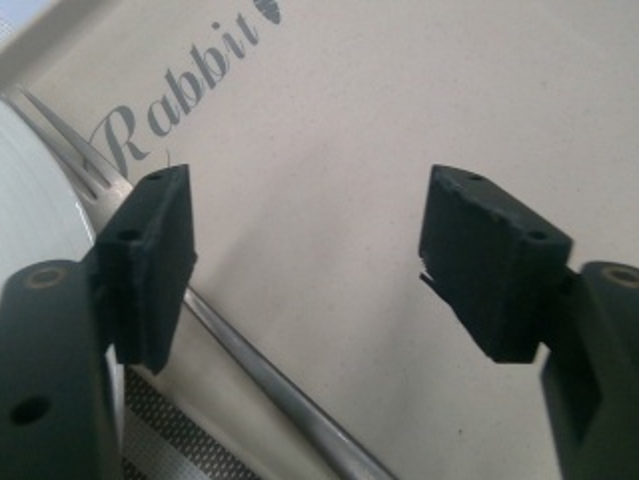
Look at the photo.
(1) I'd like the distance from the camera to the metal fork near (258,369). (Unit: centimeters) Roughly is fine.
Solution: about 13 centimeters
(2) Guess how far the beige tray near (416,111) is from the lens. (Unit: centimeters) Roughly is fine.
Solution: about 16 centimeters
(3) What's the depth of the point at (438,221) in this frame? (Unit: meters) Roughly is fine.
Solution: about 0.11 meters
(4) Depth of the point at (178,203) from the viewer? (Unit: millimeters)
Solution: about 95 millimeters
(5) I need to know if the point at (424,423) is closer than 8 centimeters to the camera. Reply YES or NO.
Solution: NO
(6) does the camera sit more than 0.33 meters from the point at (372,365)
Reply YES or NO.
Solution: NO
